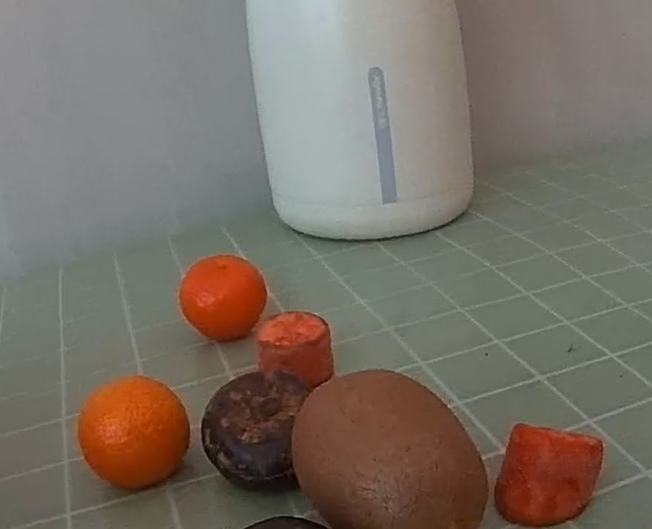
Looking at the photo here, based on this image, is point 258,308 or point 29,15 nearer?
point 258,308

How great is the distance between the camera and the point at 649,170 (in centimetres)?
51.7

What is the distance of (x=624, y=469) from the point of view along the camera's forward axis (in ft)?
0.714

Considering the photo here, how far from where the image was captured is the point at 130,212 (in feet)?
1.651

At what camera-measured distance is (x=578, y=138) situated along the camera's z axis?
586 millimetres

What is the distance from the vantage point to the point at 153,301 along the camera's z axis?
38.7 cm

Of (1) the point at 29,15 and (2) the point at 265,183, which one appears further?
(2) the point at 265,183

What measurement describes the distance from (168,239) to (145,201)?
4.6 cm

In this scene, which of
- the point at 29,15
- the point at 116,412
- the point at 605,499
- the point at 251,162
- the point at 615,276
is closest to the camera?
the point at 605,499

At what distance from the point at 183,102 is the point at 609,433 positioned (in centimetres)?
36.6

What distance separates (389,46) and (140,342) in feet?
0.685

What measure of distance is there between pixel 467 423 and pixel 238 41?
33.9 centimetres

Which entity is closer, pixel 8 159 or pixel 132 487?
pixel 132 487

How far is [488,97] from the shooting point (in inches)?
21.72

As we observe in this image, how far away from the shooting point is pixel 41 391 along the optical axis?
309 mm

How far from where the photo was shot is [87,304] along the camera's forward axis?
395mm

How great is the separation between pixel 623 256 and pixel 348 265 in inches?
6.03

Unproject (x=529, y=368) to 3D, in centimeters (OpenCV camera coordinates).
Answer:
(8.2, 4.0, 28.1)

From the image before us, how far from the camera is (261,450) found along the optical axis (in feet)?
0.724

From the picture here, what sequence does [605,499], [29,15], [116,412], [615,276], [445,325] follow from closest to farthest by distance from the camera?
[605,499] < [116,412] < [445,325] < [615,276] < [29,15]

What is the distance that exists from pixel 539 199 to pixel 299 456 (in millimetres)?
329

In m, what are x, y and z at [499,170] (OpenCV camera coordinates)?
(0.132, -0.075, 0.540)

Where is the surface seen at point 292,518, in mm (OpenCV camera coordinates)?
(-9, 68, 183)
